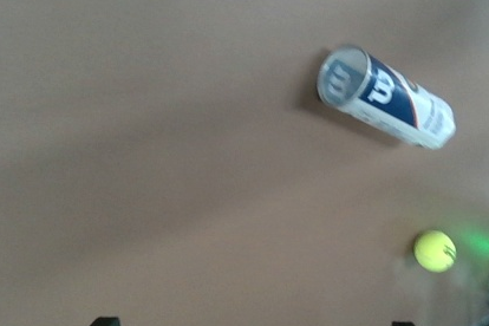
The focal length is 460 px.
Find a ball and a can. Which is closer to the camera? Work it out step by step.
Ball: at (435, 250), depth ≈ 76.4 cm
Can: at (358, 85), depth ≈ 53.1 cm
Depths: 53.1 < 76.4
Closer to the camera: can
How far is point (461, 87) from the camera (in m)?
0.73
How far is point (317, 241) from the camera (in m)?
0.65
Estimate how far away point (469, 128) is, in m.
0.78
